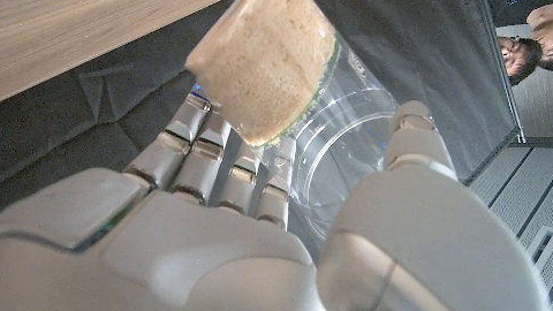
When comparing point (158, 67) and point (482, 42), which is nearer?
point (158, 67)

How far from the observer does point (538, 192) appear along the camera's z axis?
1705mm

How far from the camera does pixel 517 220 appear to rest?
63.56 inches

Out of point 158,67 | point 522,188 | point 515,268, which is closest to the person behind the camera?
point 515,268

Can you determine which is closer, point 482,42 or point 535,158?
point 482,42

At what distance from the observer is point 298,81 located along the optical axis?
0.101 meters

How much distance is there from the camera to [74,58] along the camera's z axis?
1.257 ft

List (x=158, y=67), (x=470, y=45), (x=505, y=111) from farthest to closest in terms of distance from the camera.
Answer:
(x=505, y=111) → (x=470, y=45) → (x=158, y=67)

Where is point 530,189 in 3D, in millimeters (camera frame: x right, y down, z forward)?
(1606, 197, 1750)

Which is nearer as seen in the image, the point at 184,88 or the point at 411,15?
the point at 184,88

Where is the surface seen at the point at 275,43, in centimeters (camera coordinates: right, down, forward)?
(-0.1, -4.0, 9.7)

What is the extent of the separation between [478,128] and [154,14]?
43.24 inches

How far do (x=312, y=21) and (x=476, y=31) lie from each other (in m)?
1.142

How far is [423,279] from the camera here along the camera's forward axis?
0.159 feet

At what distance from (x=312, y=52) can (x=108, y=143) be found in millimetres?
499

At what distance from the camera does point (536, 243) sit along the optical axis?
1460 millimetres

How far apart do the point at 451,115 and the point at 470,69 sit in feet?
0.589

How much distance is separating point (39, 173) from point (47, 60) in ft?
0.645

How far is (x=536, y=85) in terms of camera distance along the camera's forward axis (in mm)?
1807

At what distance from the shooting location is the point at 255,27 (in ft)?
0.307

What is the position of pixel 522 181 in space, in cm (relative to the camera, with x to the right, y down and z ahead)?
(163.2, 15.7, 183.2)

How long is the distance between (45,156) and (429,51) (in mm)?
1031

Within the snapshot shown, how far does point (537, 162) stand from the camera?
1897 mm
